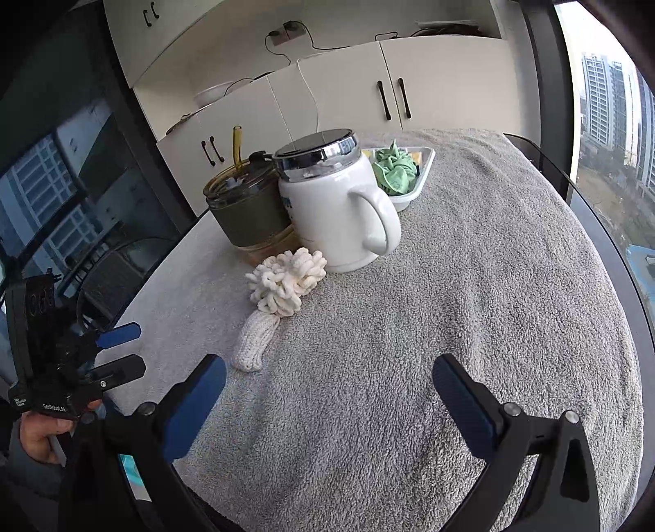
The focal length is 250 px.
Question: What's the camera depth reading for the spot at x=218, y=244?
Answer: Approx. 37.4 cm

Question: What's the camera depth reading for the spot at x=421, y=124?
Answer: Approx. 60.4 cm

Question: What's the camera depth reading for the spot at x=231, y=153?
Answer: Approx. 88.8 cm

